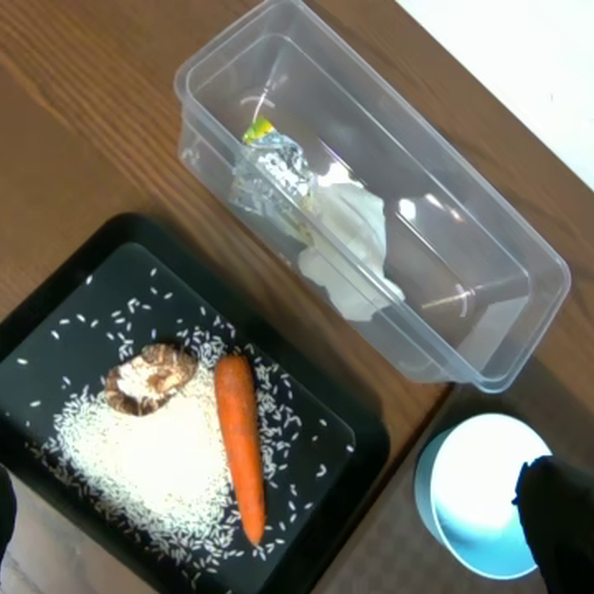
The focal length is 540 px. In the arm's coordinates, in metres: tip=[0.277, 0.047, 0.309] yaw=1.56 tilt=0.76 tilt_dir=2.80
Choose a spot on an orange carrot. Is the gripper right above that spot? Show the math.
Orange carrot: at (236, 396)
Spot straight below the gripper: (134, 447)
Offset right in the picture ≈ 0.068 m
Offset up in the picture ≈ 0.036 m
Picture right, in the arm's axes = (cos(yaw), sin(yaw)) = (cos(1.56), sin(1.56)) = (0.011, 1.000)
Picture up, in the arm's axes = (-sin(yaw), cos(yaw)) = (-1.000, 0.011)
Move = offset right * picture right + offset up * picture up = 0.068 * (0.011, 1.000) + 0.036 * (-1.000, 0.011) = (-0.035, 0.068) m
Goal = tip + move = (0.277, 0.047) + (-0.035, 0.068) = (0.242, 0.115) m
Distance to move = sqrt((-0.035)^2 + 0.068^2) = 0.076 m
Lined up (within 0.02 m)? 0.076 >= 0.02, so no
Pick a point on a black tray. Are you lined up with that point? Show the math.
Black tray: at (134, 258)
Spot straight below the gripper: (134, 447)
Offset right in the picture ≈ -0.011 m
Offset up in the picture ≈ 0.142 m
Picture right, in the arm's axes = (cos(yaw), sin(yaw)) = (cos(1.56), sin(1.56)) = (0.011, 1.000)
Picture up, in the arm's axes = (-sin(yaw), cos(yaw)) = (-1.000, 0.011)
Move = offset right * picture right + offset up * picture up = -0.011 * (0.011, 1.000) + 0.142 * (-1.000, 0.011) = (-0.142, -0.009) m
Goal = tip + move = (0.277, 0.047) + (-0.142, -0.009) = (0.135, 0.038) m
Distance to move = sqrt((-0.142)^2 + (-0.009)^2) = 0.142 m
Lined up (within 0.02 m)? 0.142 >= 0.02, so no
